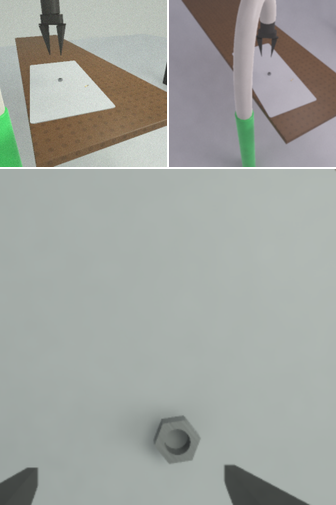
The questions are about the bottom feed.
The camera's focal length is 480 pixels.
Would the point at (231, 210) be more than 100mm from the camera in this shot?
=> yes
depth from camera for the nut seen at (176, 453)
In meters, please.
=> 0.234m
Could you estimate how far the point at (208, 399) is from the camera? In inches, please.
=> 9.5in
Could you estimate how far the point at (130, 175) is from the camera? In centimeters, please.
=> 23.1cm
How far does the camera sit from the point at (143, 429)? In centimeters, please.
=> 24.0cm
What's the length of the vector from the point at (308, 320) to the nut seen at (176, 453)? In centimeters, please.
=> 9.2cm
